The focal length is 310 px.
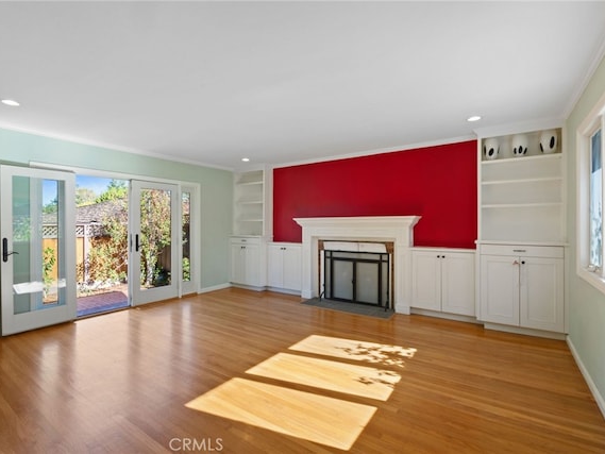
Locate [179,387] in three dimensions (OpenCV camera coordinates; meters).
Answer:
(-1.00, 1.30, 2.48)

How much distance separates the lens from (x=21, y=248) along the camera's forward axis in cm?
377

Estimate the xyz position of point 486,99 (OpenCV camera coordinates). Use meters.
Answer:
(1.78, -1.24, 3.01)

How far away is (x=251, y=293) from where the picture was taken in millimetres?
5897

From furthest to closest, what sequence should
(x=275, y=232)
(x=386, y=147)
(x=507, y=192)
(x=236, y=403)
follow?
(x=275, y=232) > (x=386, y=147) > (x=507, y=192) > (x=236, y=403)

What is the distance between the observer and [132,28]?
186 centimetres

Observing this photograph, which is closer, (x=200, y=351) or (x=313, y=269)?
(x=200, y=351)

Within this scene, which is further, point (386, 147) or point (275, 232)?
point (275, 232)

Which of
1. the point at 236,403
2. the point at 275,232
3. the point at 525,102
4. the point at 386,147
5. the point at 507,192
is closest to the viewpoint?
the point at 236,403

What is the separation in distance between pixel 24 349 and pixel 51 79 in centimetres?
276

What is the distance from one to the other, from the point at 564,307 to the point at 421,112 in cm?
267

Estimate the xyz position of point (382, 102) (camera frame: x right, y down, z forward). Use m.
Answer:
(0.78, -1.23, 3.05)

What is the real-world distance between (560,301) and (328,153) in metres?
3.68

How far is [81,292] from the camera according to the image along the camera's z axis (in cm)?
629

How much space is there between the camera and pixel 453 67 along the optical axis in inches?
93.2

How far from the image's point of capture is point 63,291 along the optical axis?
4118 millimetres

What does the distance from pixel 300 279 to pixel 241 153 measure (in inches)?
96.8

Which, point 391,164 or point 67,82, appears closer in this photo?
point 67,82

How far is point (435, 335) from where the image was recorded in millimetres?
3685

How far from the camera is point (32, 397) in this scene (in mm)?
2328

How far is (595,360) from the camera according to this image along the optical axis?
2.38 m

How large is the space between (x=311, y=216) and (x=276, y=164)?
1279 millimetres

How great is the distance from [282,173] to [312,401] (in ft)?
15.0
